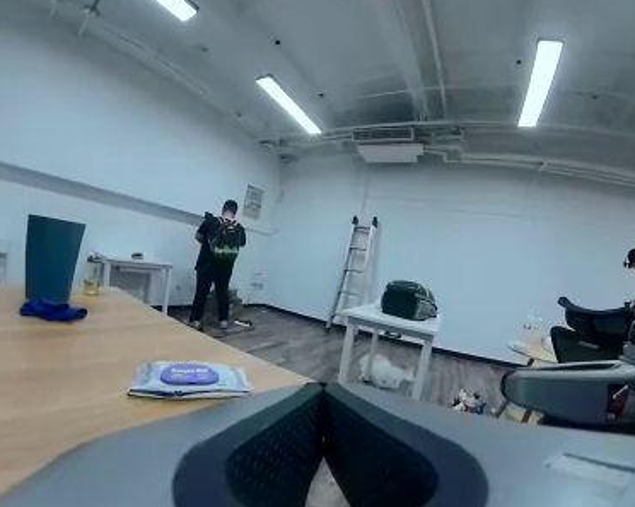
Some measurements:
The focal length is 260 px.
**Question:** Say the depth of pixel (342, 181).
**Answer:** Pixel (342, 181) sits about 445.3 centimeters away.

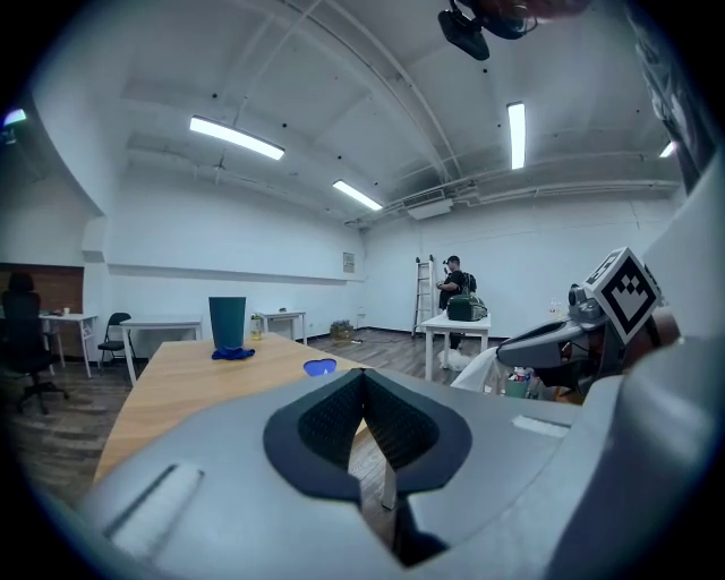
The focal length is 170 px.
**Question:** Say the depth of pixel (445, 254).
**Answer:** Pixel (445, 254) sits about 357.6 centimeters away.

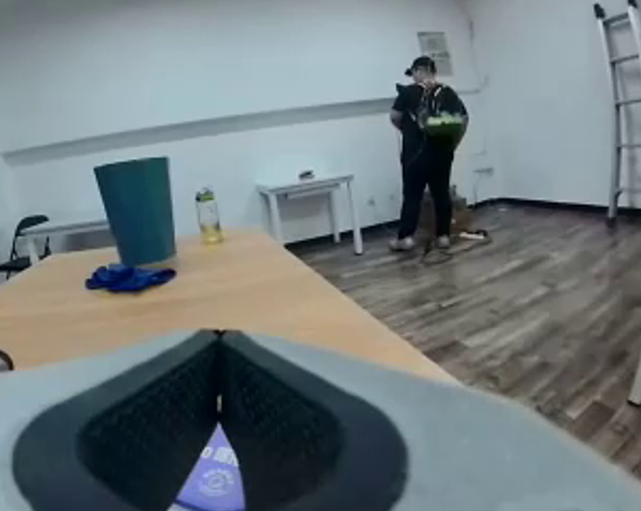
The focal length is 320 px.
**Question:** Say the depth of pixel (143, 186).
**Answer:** Pixel (143, 186) sits about 71.4 centimeters away.

